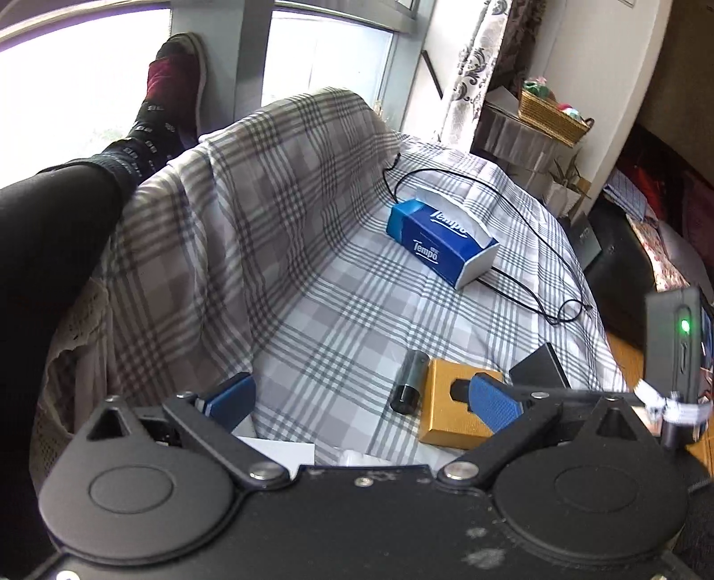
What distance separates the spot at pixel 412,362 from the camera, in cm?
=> approx. 35.5 cm
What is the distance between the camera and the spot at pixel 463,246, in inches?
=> approx. 18.4 in
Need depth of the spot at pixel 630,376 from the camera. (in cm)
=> approx. 98.9 cm
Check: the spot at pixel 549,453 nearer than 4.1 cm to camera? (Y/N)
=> N
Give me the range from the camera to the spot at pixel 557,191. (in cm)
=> approx. 110.5 cm
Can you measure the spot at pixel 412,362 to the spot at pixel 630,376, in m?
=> approx. 1.214 m
